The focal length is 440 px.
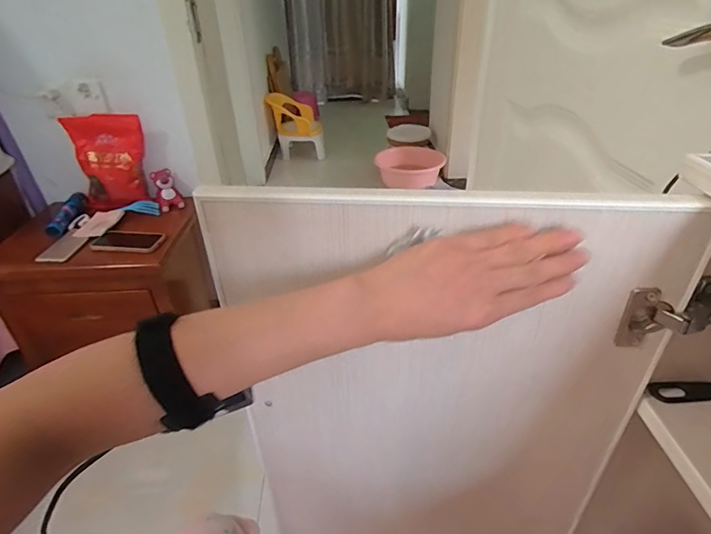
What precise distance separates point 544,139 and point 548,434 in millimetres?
667

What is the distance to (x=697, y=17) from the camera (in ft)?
1.840

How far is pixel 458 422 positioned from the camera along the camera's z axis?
1.543 feet

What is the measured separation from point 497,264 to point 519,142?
32.55 inches

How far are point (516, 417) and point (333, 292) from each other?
0.272m

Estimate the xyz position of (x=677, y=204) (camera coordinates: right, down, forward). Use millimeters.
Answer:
(225, -43, 310)

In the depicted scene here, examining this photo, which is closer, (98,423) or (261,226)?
(98,423)

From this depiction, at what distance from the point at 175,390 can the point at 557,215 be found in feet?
0.940

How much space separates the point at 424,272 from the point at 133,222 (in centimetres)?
111.4

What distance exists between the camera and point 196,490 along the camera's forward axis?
1.022 metres

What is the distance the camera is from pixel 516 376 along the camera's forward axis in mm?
423

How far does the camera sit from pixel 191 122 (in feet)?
3.795

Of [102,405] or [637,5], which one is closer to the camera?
[102,405]

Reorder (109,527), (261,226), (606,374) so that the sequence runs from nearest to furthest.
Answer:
(261,226) → (606,374) → (109,527)

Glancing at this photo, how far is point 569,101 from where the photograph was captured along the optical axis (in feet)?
2.764

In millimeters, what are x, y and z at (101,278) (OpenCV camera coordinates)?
(-613, 28, 1069)

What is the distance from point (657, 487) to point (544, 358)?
1.156 feet

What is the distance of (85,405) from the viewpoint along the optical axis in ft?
0.826

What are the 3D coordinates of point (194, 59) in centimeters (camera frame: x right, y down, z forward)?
(-41.6, -53.7, 115.0)

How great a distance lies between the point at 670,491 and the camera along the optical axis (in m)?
0.577

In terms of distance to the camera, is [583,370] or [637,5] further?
[637,5]

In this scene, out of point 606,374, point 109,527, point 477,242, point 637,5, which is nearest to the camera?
point 477,242

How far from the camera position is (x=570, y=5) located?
80.5 cm
